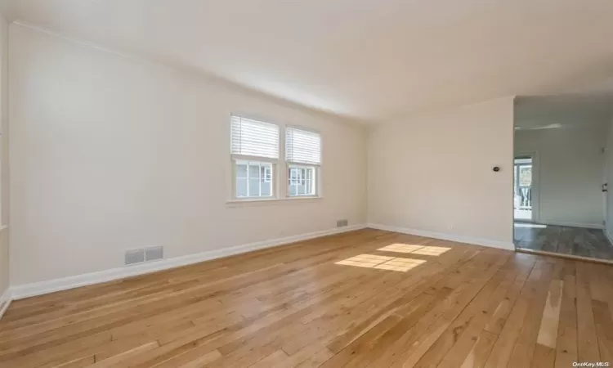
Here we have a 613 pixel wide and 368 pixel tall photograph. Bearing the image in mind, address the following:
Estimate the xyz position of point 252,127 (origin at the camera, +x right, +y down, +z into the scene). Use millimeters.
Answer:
(-838, -876, 4328)

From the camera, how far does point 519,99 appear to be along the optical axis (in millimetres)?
4562

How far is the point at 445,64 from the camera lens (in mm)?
3219

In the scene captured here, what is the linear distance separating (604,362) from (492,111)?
404 cm

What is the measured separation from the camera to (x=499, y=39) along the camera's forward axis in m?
2.66

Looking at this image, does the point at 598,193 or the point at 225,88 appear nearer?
the point at 225,88

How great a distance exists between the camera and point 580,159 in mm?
6688

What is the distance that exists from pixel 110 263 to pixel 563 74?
229 inches

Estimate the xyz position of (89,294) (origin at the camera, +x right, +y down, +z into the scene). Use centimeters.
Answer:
(-201, 102, 256)

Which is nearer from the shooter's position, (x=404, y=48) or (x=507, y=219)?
(x=404, y=48)

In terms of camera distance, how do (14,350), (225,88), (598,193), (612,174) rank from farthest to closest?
(598,193) → (612,174) → (225,88) → (14,350)

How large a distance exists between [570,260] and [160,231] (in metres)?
5.46

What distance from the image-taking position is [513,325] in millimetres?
2018

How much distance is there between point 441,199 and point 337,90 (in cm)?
298

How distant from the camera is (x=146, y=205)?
321 centimetres

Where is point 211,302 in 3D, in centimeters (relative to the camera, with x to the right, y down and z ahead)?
(-83, 103, 242)

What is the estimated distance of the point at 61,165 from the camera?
8.79ft

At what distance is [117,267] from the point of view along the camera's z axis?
299 centimetres

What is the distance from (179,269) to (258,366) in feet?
7.15

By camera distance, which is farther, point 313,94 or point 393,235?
point 393,235

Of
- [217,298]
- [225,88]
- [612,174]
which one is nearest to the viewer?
[217,298]

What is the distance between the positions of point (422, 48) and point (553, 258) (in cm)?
357

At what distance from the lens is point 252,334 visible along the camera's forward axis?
6.19ft
